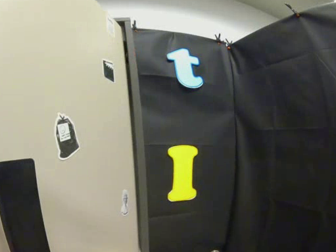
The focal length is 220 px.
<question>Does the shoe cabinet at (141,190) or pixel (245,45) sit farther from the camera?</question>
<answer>The farther one is pixel (245,45).</answer>
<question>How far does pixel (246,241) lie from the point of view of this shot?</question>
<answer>Pixel (246,241) sits about 99.4 cm away.</answer>
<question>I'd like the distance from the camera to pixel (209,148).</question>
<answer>Maybe 112.6 cm.</answer>
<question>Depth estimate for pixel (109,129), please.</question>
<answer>I'd estimate 33.6 cm.</answer>
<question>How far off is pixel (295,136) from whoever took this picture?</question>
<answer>Around 85.9 cm.</answer>
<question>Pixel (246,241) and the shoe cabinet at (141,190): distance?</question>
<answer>That's roughly 95.8 cm.</answer>
